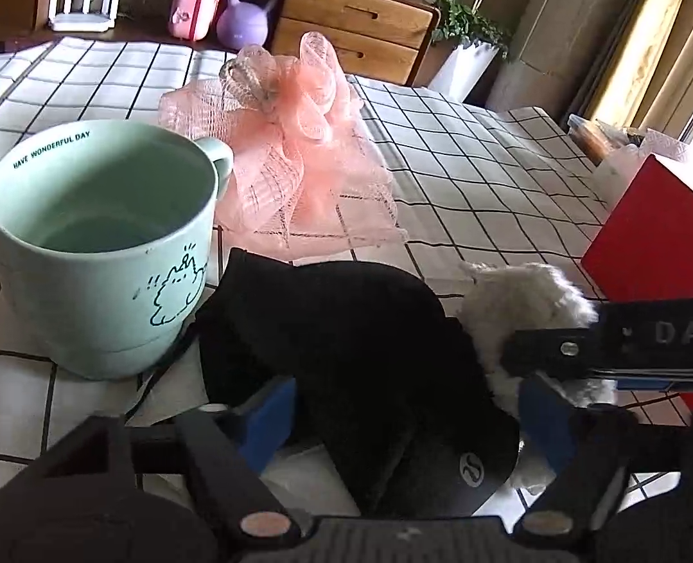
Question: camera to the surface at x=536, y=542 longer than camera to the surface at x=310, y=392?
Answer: no

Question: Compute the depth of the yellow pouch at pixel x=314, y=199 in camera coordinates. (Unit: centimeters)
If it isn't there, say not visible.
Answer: not visible

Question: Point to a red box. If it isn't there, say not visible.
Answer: x=689, y=264

